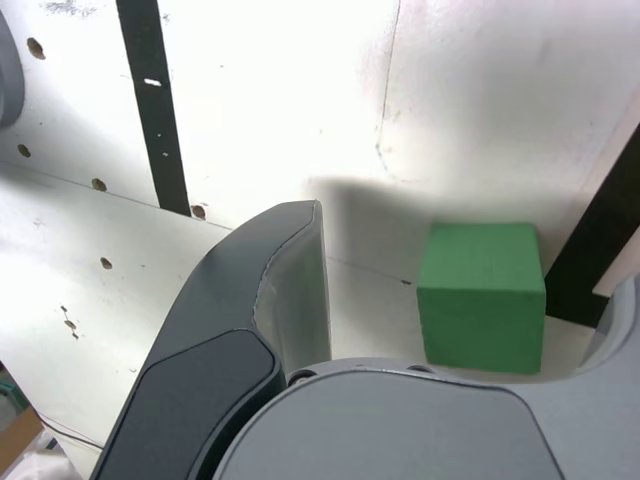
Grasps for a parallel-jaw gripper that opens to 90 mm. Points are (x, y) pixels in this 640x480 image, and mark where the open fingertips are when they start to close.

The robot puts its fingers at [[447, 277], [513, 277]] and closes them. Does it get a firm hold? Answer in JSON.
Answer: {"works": false, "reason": "too_narrow"}

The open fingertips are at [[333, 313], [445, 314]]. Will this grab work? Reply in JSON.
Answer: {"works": false, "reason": "finger_hits_object"}

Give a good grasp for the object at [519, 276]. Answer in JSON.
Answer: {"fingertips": [[401, 275], [569, 280]]}

